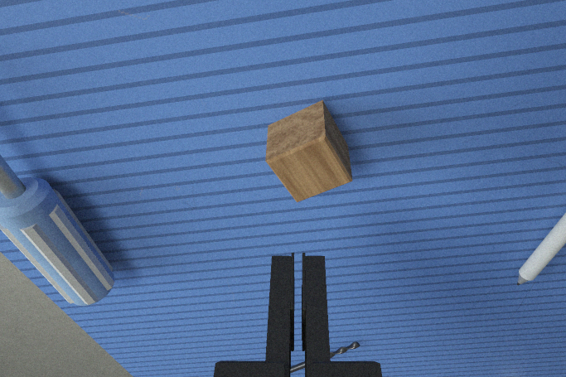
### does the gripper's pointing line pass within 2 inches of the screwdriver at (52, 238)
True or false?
False.

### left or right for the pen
Right.

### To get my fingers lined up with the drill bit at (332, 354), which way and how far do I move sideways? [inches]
Right: 1.0 inches.

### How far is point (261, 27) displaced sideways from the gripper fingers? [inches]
Left: 0.5 inches.

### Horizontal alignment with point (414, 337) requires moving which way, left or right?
Right.

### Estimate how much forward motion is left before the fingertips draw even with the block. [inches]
~1.8 inches.

